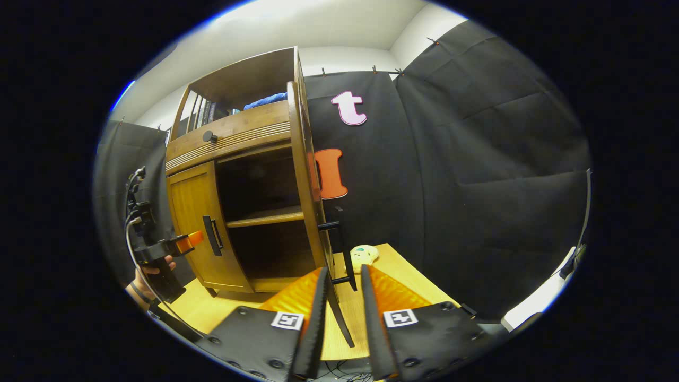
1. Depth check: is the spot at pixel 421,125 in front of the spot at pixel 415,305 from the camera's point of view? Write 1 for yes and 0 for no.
0
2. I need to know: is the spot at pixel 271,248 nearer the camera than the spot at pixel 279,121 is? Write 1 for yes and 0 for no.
0
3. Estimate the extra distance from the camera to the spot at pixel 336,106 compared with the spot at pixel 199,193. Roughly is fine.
53 cm
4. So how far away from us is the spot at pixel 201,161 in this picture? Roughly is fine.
39 cm
